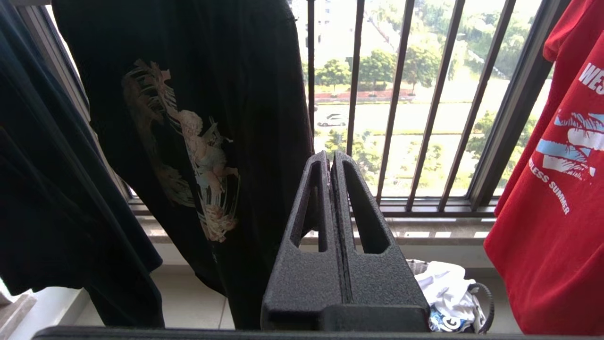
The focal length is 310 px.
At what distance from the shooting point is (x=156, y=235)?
120.0 cm

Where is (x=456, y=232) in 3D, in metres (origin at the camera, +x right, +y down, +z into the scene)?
(0.598, 0.239, 1.207)

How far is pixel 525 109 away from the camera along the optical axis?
987 mm

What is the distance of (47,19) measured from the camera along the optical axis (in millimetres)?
908

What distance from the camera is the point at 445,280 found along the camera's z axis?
945mm

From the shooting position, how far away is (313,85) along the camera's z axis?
999 mm

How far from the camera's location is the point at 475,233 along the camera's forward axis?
1197 millimetres

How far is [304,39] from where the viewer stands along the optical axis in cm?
90.3

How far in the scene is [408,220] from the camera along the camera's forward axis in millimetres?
1254

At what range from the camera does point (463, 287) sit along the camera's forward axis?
91.5 cm
